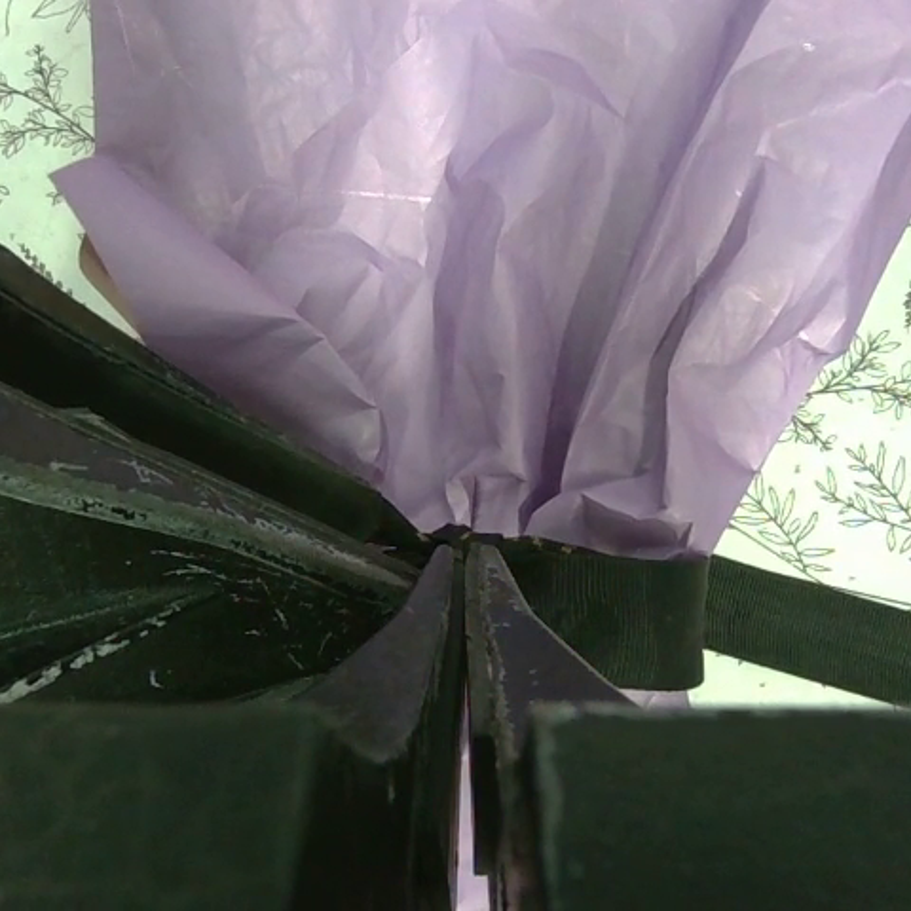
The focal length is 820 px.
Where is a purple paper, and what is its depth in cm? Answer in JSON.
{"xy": [500, 228], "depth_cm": 18.4}
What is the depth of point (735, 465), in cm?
17.1
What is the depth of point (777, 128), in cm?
16.6
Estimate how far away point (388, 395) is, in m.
0.191
